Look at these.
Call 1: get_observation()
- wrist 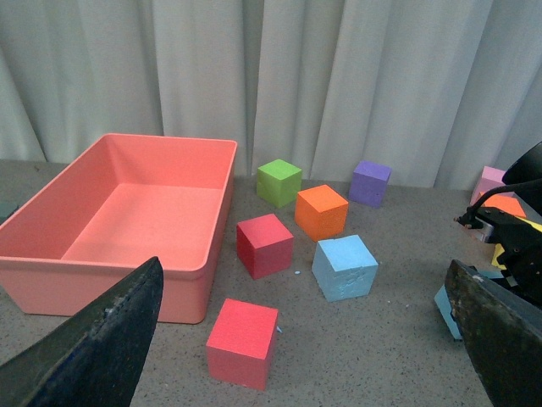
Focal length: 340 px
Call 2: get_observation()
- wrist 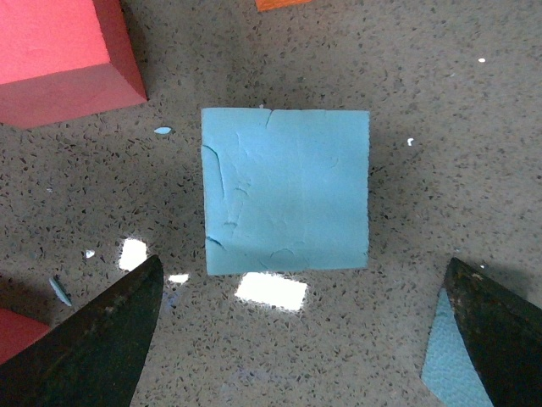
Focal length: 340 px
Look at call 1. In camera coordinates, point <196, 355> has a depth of thirty-eight centimetres.
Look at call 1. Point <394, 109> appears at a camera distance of sixty-four centimetres.
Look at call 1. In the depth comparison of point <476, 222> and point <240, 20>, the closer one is point <476, 222>.
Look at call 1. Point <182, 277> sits thirty-five centimetres from the camera.
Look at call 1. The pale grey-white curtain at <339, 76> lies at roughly sixty centimetres from the camera.
